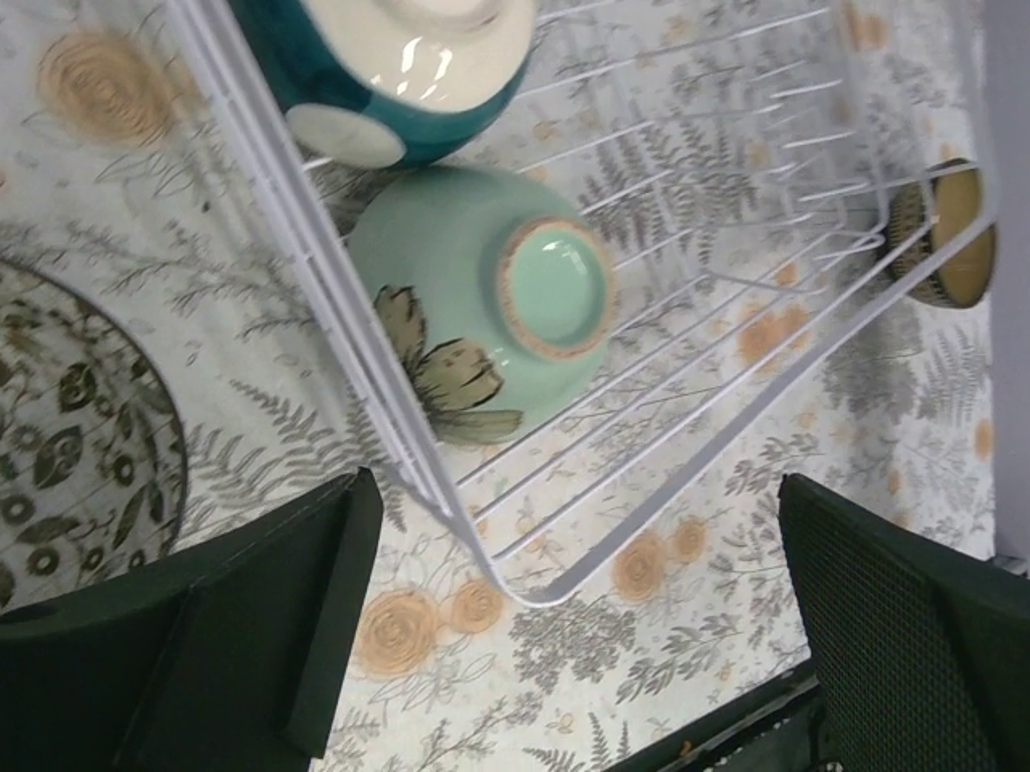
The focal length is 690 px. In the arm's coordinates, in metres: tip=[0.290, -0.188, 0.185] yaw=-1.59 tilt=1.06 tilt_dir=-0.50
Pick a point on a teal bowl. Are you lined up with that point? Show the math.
Teal bowl: pixel (478, 256)
Going straight down, the gripper lands at: (443, 461)
Offset right in the image: about 0.033 m
Offset up in the image: about 0.068 m
Image right, in the arm's axes = (cos(yaw), sin(yaw)) = (cos(-1.59), sin(-1.59)) = (-0.019, -1.000)
Image up, in the arm's axes = (-sin(yaw), cos(yaw)) = (1.000, -0.019)
Move = offset right * image right + offset up * image up = 0.033 * (-0.019, -1.000) + 0.068 * (1.000, -0.019) = (0.067, -0.034) m
New position = tip + move = (0.290, -0.188) + (0.067, -0.034) = (0.357, -0.222) m
Length of the move = sqrt(0.067^2 + (-0.034)^2) = 0.075 m
Lined up (within 0.02 m)? 0.075 >= 0.02, so no
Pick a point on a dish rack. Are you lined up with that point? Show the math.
Dish rack: pixel (729, 176)
Going straight down, the gripper lands at: (443, 461)
Offset right in the image: about 0.256 m
Offset up in the image: about 0.160 m
Image right, in the arm's axes = (cos(yaw), sin(yaw)) = (cos(-1.59), sin(-1.59)) = (-0.019, -1.000)
Image up, in the arm's axes = (-sin(yaw), cos(yaw)) = (1.000, -0.019)
Move = offset right * image right + offset up * image up = 0.256 * (-0.019, -1.000) + 0.160 * (1.000, -0.019) = (0.155, -0.259) m
New position = tip + move = (0.290, -0.188) + (0.155, -0.259) = (0.445, -0.447) m
Length of the move = sqrt(0.155^2 + (-0.259)^2) = 0.302 m
Lined up (within 0.02 m)? 0.302 >= 0.02, so no
